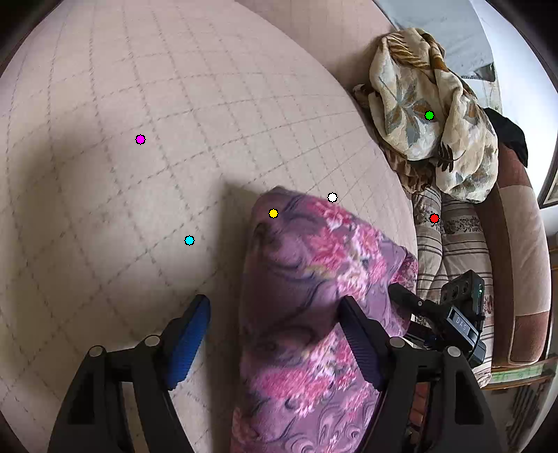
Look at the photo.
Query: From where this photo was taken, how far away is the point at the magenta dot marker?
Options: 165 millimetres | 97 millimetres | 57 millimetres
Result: 97 millimetres
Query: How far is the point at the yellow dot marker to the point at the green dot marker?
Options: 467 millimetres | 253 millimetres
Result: 467 millimetres
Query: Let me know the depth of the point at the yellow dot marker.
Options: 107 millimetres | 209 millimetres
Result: 107 millimetres
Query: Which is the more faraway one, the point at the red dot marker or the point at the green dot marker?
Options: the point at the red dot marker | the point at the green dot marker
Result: the point at the red dot marker
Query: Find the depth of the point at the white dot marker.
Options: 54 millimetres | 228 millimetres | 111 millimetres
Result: 228 millimetres
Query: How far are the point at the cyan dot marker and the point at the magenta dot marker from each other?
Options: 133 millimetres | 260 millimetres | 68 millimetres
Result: 68 millimetres
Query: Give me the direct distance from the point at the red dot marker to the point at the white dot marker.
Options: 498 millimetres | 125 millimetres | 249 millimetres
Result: 498 millimetres
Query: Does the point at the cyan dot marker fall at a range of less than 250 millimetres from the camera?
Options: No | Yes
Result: Yes
